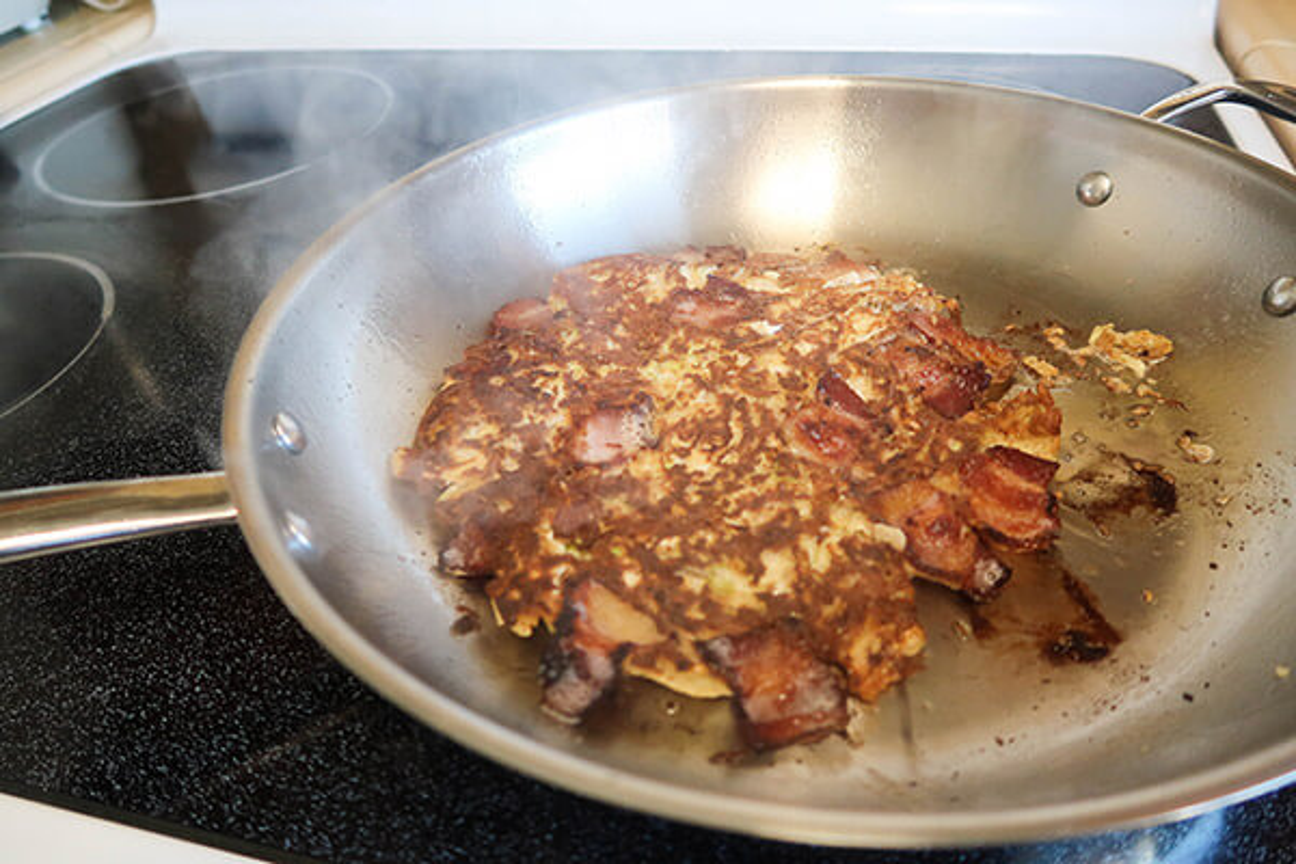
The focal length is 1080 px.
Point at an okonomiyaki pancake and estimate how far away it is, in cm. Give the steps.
Location: (733, 476)
Edges: (402, 476), (1050, 469)
Span in the image = √((1050 − 402)² + (476 − 469)²) = 648 px
Physical span ≈ 18.9 cm
Distance = focal length × physical span / span in the image = 1080 × 18.9 / 648 = 31.5 cm
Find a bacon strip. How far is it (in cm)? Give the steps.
Location: (778, 685)
Edges: (716, 638), (839, 731)
Span in the image = √((839 − 716)² + (731 − 638)²) = 154 px
Physical span ≈ 3.7 cm
Distance = focal length × physical span / span in the image = 1080 × 3.7 / 154 = 25.9 cm
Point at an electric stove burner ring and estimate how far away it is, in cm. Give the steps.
Location: (210, 137)
Edges: (37, 180), (392, 93)
Span in the image = √((392 − 37)² + (180 − 93)²) = 366 px
Physical span ≈ 17.1 cm
Distance = focal length × physical span / span in the image = 1080 × 17.1 / 366 = 50.5 cm
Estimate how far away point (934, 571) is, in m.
0.292
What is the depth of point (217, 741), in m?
0.260
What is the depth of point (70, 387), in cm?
36.6
